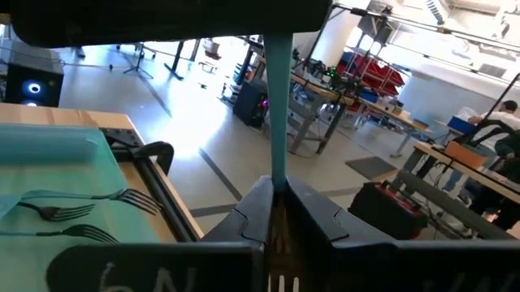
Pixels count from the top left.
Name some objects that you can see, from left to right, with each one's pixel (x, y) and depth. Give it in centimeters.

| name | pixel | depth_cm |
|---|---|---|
| black computer tower | [35, 75] | 148.7 |
| teal plastic tray | [75, 160] | 38.2 |
| black clamp | [126, 145] | 45.3 |
| black computer tower | [251, 105] | 355.1 |
| blue box | [367, 95] | 483.4 |
| dark floor mat | [374, 169] | 393.6 |

